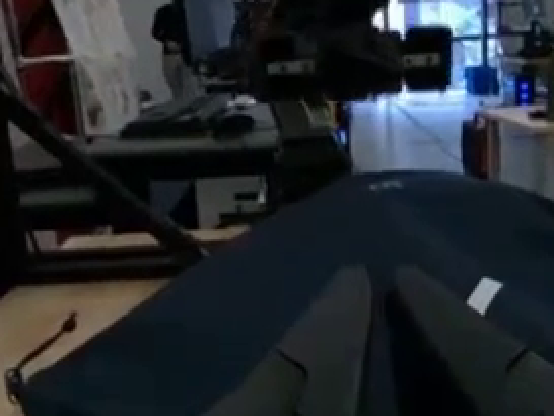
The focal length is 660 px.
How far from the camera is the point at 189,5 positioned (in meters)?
1.149

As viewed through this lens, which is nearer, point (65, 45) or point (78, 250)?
point (78, 250)

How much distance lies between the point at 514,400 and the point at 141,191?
1.120m

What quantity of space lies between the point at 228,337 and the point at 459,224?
0.575 ft

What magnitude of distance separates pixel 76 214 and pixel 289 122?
20.42 inches

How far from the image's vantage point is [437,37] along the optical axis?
23.76 inches

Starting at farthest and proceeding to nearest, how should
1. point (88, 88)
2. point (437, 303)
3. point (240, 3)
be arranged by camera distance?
point (88, 88) > point (240, 3) > point (437, 303)

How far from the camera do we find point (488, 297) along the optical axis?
1.230 ft

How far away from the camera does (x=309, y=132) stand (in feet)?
2.437

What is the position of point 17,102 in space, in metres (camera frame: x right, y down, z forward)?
(-0.290, -0.119, 0.754)

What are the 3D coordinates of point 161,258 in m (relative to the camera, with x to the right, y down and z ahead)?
(-0.135, 0.059, 0.792)

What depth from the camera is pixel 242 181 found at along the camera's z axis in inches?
46.01

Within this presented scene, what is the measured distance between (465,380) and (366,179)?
16.86 inches

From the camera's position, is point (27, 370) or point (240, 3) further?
point (240, 3)

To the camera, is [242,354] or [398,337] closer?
[398,337]

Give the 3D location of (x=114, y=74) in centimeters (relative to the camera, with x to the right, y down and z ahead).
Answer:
(-64.1, -53.5, 265.1)

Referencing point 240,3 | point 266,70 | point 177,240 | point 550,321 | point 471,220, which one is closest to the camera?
point 550,321

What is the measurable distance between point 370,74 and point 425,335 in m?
0.515

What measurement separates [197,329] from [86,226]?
30.82 inches

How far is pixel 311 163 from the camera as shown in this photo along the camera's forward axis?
0.751 metres

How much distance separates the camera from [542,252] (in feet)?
1.367

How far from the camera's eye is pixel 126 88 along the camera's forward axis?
8.934ft

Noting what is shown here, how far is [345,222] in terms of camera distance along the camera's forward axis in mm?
446
